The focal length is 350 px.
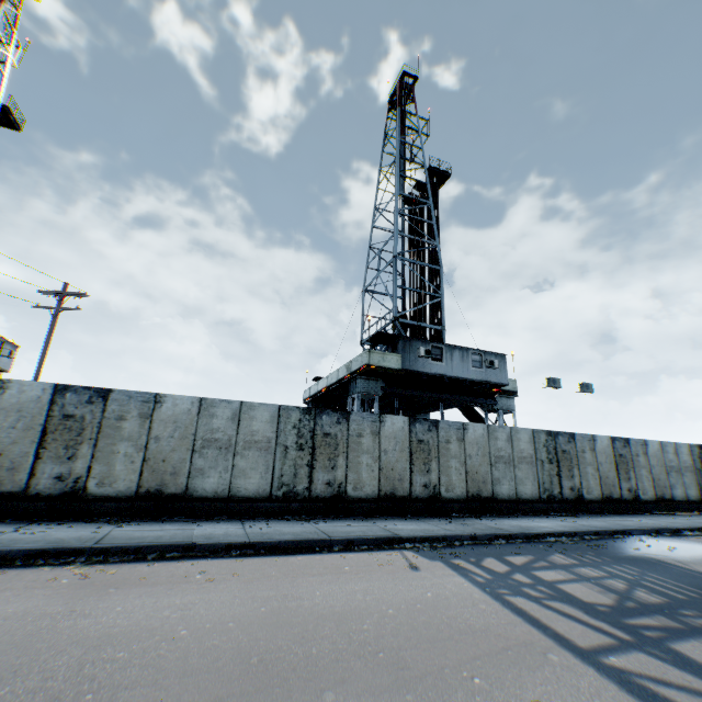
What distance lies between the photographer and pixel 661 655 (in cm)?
404

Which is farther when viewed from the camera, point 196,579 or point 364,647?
point 196,579

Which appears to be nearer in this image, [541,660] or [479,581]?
[541,660]

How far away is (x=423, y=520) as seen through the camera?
1151cm

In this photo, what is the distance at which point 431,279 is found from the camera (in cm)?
2709

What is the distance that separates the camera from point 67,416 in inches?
375

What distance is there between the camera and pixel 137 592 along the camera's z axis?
5.12 metres

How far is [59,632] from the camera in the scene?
155 inches

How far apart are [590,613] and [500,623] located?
1.59 meters

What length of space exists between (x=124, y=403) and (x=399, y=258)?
19343mm

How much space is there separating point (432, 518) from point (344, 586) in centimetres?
716

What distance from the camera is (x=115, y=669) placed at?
3318 mm

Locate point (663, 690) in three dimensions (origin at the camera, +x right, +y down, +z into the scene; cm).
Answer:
(301, 328, 339)

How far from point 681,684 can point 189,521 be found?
984 centimetres

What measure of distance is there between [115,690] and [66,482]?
8165 millimetres

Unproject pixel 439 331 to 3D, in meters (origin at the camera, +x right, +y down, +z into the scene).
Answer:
(6.50, -1.41, 25.83)

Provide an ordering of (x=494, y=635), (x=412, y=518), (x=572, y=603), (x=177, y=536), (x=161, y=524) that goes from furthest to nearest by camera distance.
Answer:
(x=412, y=518)
(x=161, y=524)
(x=177, y=536)
(x=572, y=603)
(x=494, y=635)

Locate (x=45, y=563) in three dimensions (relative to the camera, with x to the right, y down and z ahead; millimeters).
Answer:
(-5419, 3765, 6227)

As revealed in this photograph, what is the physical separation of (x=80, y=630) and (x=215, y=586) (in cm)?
186

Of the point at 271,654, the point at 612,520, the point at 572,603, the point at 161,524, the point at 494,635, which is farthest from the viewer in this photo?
the point at 612,520

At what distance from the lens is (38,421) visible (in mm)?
9273

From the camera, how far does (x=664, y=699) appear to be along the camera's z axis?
10.7ft

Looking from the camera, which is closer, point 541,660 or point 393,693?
point 393,693
